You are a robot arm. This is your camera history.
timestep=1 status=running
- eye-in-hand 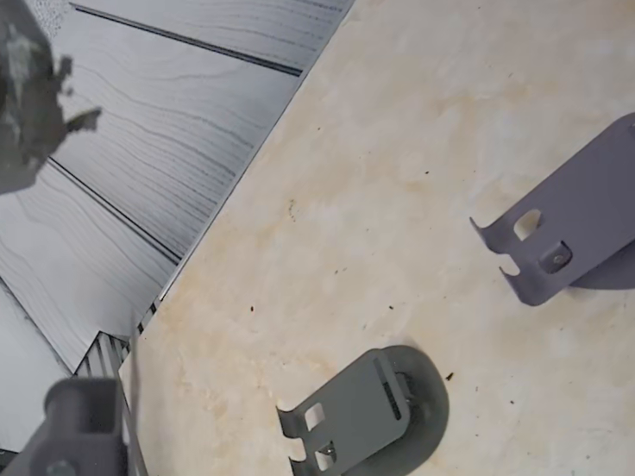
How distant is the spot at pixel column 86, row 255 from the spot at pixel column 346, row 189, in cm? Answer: 32.6 centimetres
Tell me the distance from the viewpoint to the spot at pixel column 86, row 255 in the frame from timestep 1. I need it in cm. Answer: 64.7 centimetres
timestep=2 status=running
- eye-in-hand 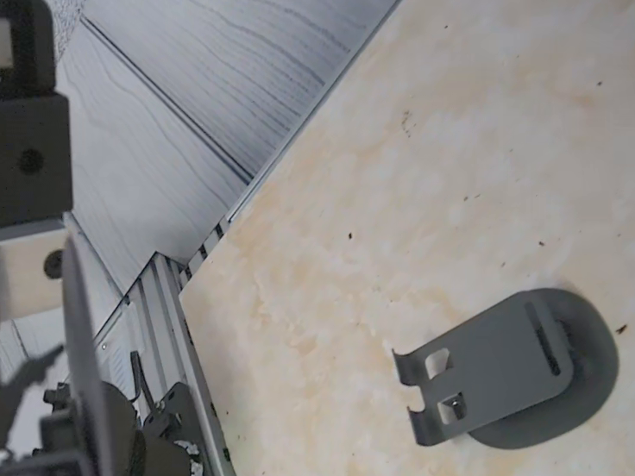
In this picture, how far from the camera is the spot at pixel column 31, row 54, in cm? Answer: 12.1 centimetres
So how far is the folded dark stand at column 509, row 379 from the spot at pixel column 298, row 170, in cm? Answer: 28.2 centimetres
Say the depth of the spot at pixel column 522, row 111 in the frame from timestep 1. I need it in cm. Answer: 41.5 centimetres
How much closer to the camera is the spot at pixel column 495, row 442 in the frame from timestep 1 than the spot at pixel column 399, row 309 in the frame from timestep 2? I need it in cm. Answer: 9.9 centimetres
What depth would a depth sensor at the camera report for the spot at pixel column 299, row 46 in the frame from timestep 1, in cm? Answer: 67.1 centimetres
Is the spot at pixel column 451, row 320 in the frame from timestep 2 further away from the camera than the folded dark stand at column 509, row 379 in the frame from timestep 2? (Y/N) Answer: Y
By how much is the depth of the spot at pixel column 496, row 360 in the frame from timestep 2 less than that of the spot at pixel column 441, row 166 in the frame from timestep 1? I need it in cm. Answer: 9.3 centimetres
